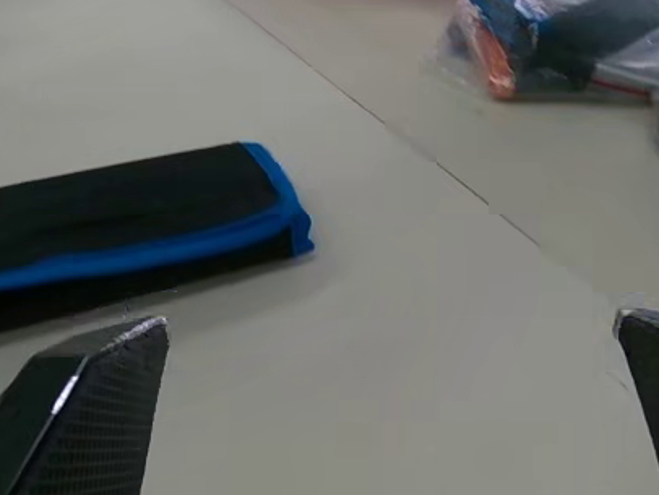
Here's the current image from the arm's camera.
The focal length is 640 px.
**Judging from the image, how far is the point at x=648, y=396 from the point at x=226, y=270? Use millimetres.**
It comes to 180 millimeters.

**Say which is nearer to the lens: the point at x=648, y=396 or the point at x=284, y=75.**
The point at x=648, y=396 is in front.

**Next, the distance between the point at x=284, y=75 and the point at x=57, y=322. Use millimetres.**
I get 209 millimeters.

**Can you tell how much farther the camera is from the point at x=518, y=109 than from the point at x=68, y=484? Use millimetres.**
Depth difference is 316 millimeters.

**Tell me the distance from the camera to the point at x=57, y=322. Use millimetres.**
The depth is 229 millimeters.

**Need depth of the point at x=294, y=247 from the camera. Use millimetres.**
Maybe 259 millimeters.

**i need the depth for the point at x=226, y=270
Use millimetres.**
Somewhere near 248 millimeters.

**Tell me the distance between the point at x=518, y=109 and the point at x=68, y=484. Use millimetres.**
Roughly 361 millimeters.

